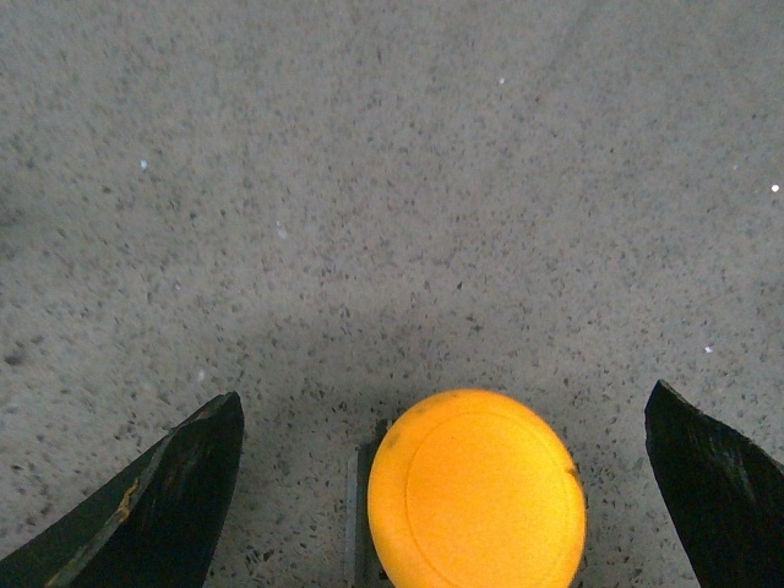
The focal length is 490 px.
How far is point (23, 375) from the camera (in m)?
0.140
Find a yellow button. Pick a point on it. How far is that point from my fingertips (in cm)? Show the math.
Where the fingertips would meet: at (434, 404), depth ≈ 10.2 cm
Yellow button: at (478, 502), depth ≈ 7.8 cm
Ahead = object depth - fingertip depth = 7.8 - 10.2 = -2.4 cm
Right of the fingertips ≈ 0.5 cm
Down from the fingertips ≈ 1.1 cm
Distance = sqrt(ahead^2 + right^2 + down^2) = sqrt((-2.4)^2 + 0.5^2 + 1.1^2) = 2.7 cm
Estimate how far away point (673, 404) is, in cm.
9.1
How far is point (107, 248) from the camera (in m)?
0.163
